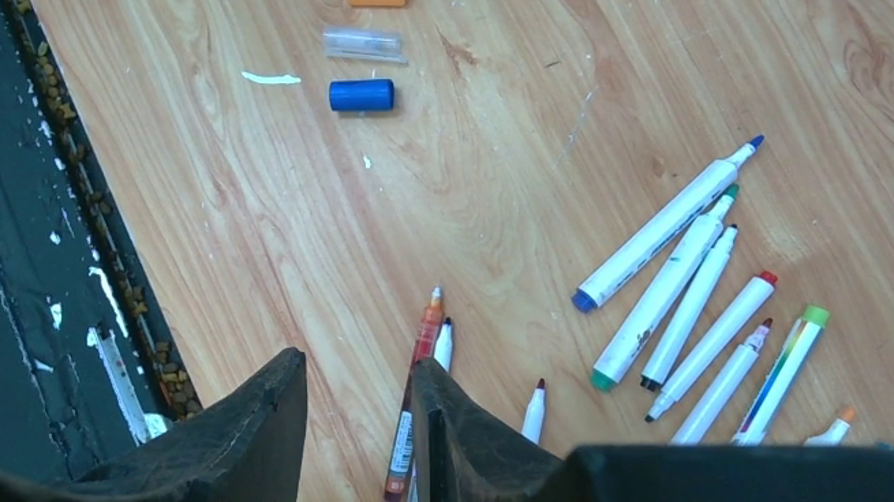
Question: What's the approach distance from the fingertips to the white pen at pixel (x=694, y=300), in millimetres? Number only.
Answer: 87

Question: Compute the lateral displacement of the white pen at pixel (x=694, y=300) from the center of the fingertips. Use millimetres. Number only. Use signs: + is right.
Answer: +148

